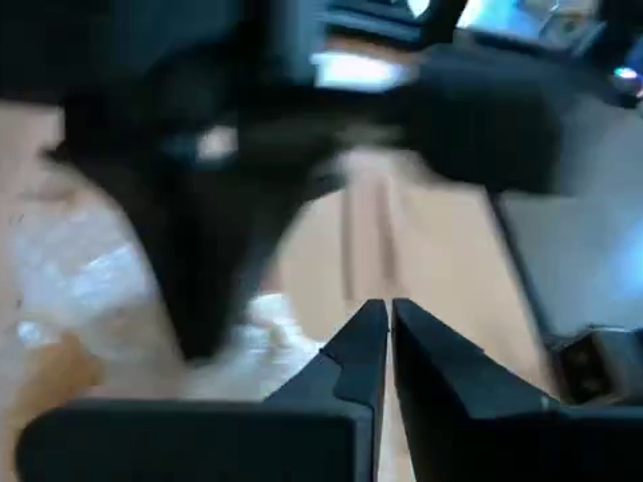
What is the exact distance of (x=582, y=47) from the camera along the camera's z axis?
1.861ft

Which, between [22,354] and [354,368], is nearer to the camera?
[354,368]

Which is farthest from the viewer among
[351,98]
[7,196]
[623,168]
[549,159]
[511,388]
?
[623,168]

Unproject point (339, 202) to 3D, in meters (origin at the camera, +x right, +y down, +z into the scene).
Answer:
(0.015, -0.030, 0.348)

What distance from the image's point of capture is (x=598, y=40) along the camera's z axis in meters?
0.546

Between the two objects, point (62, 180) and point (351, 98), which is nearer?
point (351, 98)

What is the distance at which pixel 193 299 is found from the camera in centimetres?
13.9

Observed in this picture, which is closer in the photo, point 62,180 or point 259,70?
point 259,70

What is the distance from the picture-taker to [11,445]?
20.3cm

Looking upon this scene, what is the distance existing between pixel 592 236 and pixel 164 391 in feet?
5.511

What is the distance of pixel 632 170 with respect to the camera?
1.858m

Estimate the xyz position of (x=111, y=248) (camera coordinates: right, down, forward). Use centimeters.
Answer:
(-13.1, 0.5, 27.9)

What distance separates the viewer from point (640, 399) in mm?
229

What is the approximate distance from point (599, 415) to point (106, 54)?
123 mm

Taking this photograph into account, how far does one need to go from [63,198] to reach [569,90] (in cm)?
30.5

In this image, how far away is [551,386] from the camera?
0.911ft

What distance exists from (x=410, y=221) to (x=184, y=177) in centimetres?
25.2

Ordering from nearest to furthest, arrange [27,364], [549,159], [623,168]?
[549,159], [27,364], [623,168]

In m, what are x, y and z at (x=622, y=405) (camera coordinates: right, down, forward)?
(0.171, 0.093, 0.233)

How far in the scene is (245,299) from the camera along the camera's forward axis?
0.144 metres

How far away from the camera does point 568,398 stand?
10.37 inches

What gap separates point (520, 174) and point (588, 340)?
0.226 m
